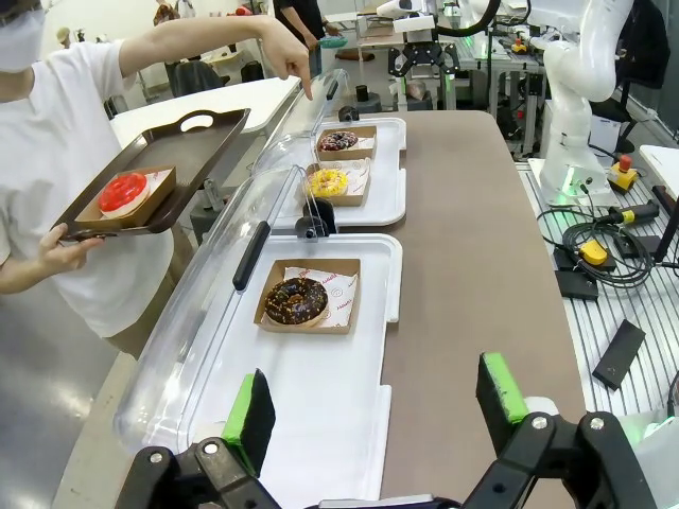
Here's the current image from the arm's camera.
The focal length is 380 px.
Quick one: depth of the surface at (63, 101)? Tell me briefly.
Estimated at 52.5 centimetres.
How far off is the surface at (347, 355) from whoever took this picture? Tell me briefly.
50.4 centimetres.
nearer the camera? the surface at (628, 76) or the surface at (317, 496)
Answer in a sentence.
The surface at (317, 496) sits closer.
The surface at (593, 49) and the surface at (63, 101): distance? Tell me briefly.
Around 106.3 centimetres.
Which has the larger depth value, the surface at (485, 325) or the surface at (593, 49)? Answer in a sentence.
The surface at (593, 49) is further away.
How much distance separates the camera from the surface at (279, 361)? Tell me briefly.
Depth: 51.3 centimetres.
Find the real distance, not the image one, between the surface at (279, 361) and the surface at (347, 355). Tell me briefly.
Looks like 9.4 centimetres.
